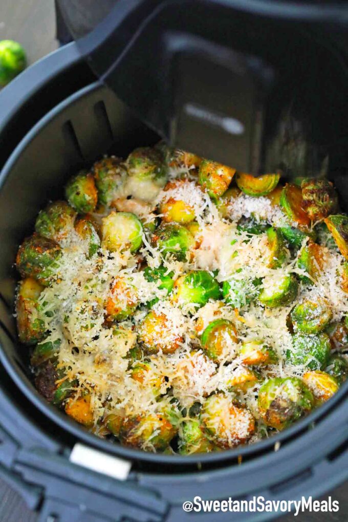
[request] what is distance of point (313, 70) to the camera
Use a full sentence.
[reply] The estimated depth of point (313, 70) from the camera is 35.4 cm.
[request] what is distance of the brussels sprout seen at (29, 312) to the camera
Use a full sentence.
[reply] The estimated depth of the brussels sprout seen at (29, 312) from the camera is 47.3 cm.
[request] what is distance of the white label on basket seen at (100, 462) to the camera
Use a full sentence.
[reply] The estimated depth of the white label on basket seen at (100, 462) from the camera is 37.9 cm.
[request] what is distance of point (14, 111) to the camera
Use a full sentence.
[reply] The estimated depth of point (14, 111) from the camera is 44.6 cm.
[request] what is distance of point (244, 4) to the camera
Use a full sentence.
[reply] The estimated depth of point (244, 4) from the camera is 33.7 cm.
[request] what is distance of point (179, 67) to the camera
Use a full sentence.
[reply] The estimated depth of point (179, 67) from the camera is 36.3 cm.
